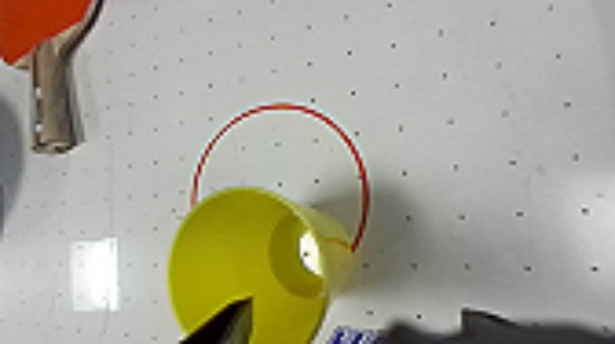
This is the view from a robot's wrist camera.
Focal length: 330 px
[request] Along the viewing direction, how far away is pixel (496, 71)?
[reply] About 16.9 cm
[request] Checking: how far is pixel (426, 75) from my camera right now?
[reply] About 18.1 cm
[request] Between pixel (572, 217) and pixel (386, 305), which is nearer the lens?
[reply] Pixel (572, 217)
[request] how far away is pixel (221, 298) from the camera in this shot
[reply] About 15.6 cm
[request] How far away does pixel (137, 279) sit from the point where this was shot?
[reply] About 24.3 cm
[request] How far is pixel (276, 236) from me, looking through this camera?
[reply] About 20.2 cm
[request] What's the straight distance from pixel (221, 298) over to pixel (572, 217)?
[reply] About 16.7 cm
